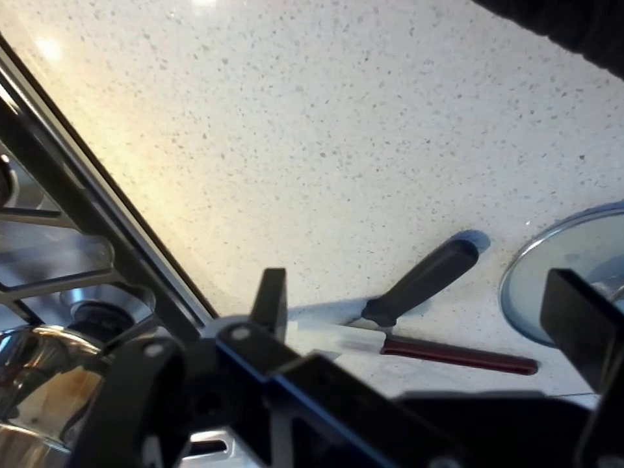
<question>How wide must the gripper open to fit around the black handle at (448, 262)? I need it in cm. Return JSON.</question>
<answer>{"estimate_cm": 3}</answer>
<question>distance from camera to the black handle at (448, 262)? I need it in cm. Return JSON.</question>
<answer>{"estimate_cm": 38}</answer>
